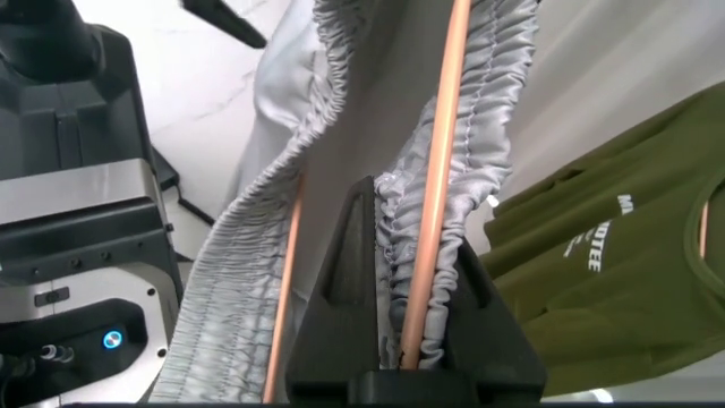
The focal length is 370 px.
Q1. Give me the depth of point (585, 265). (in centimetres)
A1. Roughly 52 centimetres.

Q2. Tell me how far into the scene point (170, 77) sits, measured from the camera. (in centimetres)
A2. Roughly 129 centimetres.

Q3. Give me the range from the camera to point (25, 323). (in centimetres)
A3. Roughly 32 centimetres.

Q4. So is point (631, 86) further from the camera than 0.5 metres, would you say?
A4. Yep.

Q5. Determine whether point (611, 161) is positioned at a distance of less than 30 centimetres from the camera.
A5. Nope.

